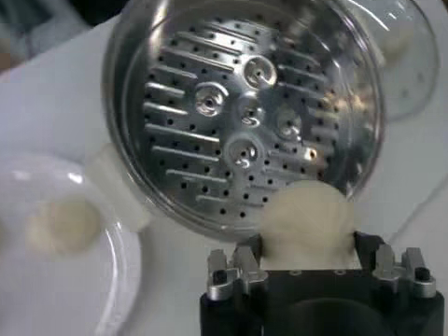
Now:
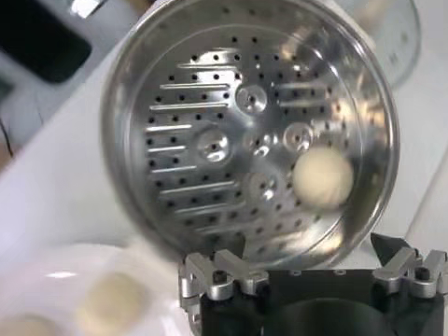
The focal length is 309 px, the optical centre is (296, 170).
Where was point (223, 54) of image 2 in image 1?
[245, 26]
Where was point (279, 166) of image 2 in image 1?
[264, 141]
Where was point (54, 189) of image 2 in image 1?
[52, 102]
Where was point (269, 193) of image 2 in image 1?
[246, 162]
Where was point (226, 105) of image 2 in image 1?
[233, 69]
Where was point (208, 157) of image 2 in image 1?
[201, 109]
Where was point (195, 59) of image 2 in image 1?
[219, 21]
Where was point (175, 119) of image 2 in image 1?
[182, 65]
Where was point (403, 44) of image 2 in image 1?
[418, 82]
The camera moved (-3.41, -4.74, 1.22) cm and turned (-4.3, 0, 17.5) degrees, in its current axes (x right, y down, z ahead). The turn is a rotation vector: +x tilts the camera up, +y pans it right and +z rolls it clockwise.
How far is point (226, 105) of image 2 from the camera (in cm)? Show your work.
Same point in image 1: (233, 69)
Lens distortion: small
Corrected for the turn = (233, 69) rotated by (4.3, 0, -17.5) degrees = (200, 68)
Parallax in y = 68 - 105 = -37 px
Pixels from centre = 68 - 170 = -102 px
Depth = (focal length * move down - pixels from centre * move ahead) / parallax = (309 * (-4.74) - (-102) * 1.22) / (-37) = (-1464.66 - (-124.44)) / (-37) = -1340.22 / (-37) = 36.2 cm
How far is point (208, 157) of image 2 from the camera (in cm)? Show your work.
Same point in image 1: (201, 109)
Lens distortion: small
Corrected for the turn = (201, 109) rotated by (4.3, 0, -17.5) degrees = (182, 117)
Parallax in y = 117 - 157 = -40 px
Pixels from centre = 117 - 170 = -53 px
Depth = (focal length * move down - pixels from centre * move ahead) / parallax = (309 * (-4.74) - (-53) * 1.22) / (-40) = (-1464.66 - (-64.66)) / (-40) = -1400 / (-40) = 35.0 cm
